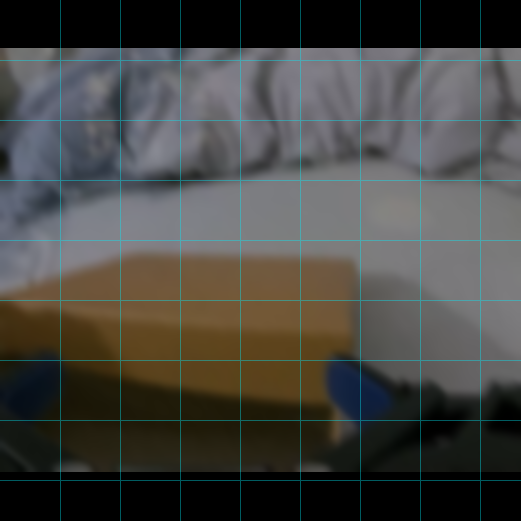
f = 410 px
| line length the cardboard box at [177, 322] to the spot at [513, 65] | 851 mm |
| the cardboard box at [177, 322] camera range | 244 mm |
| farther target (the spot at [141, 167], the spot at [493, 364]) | the spot at [141, 167] |
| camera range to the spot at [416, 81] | 685 mm |
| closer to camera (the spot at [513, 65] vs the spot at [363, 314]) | the spot at [363, 314] |
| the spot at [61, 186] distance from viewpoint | 770 mm |
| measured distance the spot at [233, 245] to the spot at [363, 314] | 222 mm |
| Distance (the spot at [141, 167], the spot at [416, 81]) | 556 mm |
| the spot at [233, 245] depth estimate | 583 mm |
